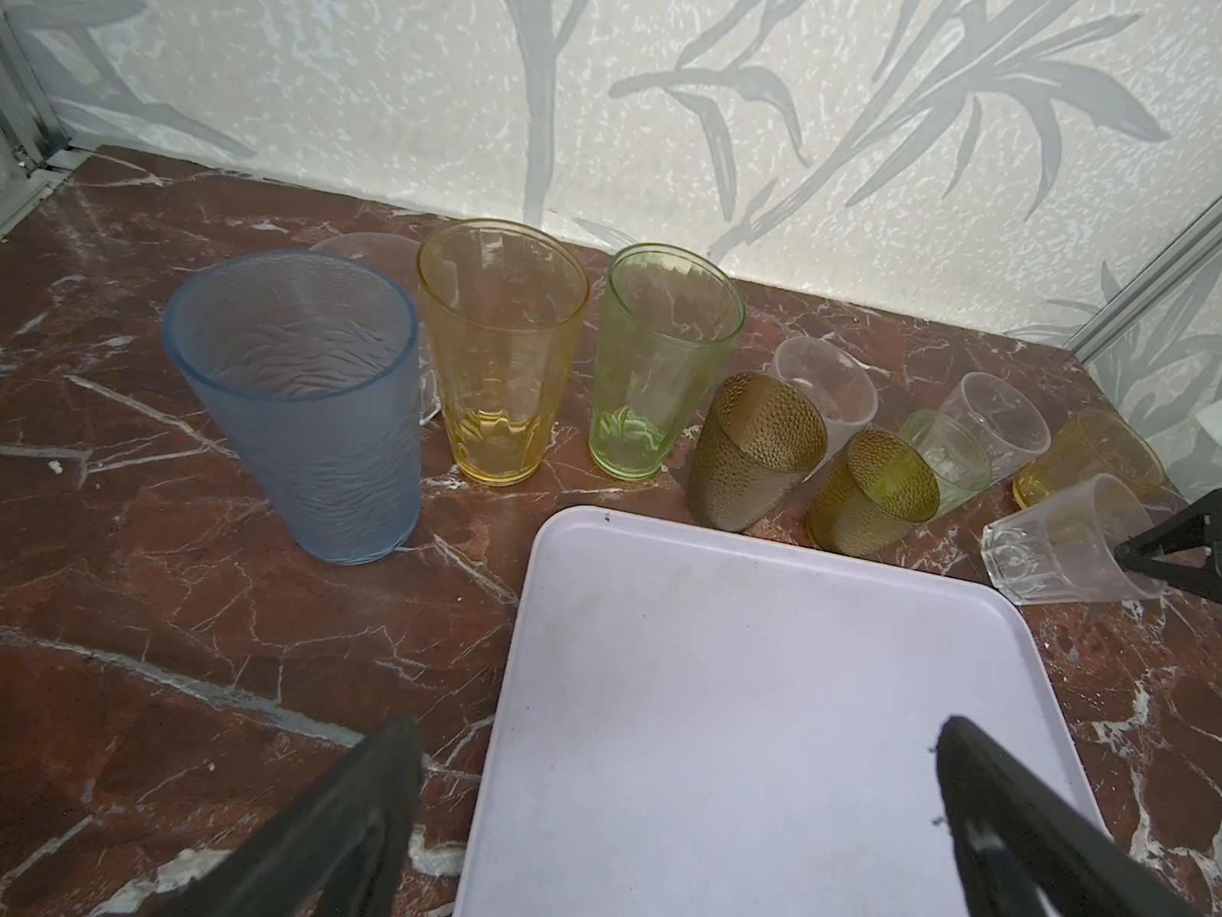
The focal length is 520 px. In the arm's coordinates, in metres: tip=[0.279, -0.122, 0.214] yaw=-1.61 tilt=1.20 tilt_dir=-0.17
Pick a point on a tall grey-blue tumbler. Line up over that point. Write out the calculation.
Tall grey-blue tumbler: at (285, 329)
Spot straight below the gripper: (542, 855)
Gap right in the picture: about -0.162 m
Gap up in the picture: about 0.175 m
Picture right, in the arm's axes = (cos(yaw), sin(yaw)) = (cos(-1.61), sin(-1.61)) = (-0.039, -0.999)
Picture up, in the arm's axes = (-sin(yaw), cos(yaw)) = (0.999, -0.039)
Move = gap right * picture right + gap up * picture up = -0.162 * (-0.039, -0.999) + 0.175 * (0.999, -0.039) = (0.181, 0.155) m
Target = tip + move = (0.279, -0.122) + (0.181, 0.155) = (0.460, 0.033) m
Length of the move = sqrt(0.181^2 + 0.155^2) = 0.238 m
Lined up to begin with (within 0.02 m)? 0.238 >= 0.02, so no
